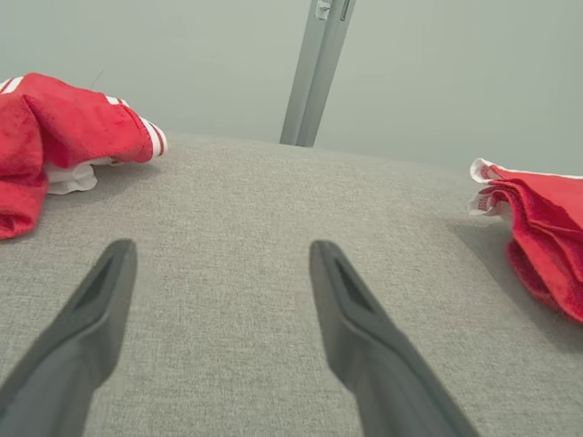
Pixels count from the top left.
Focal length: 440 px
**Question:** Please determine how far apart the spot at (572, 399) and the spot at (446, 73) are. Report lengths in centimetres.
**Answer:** 52.8 centimetres

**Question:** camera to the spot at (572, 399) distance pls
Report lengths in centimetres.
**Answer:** 25.4 centimetres

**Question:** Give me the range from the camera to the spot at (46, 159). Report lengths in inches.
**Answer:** 10.3 inches

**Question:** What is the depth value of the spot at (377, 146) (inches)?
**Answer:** 28.4 inches

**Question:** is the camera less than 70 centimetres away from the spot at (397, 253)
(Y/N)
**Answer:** Y

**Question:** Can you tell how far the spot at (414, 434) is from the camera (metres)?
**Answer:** 0.069 metres

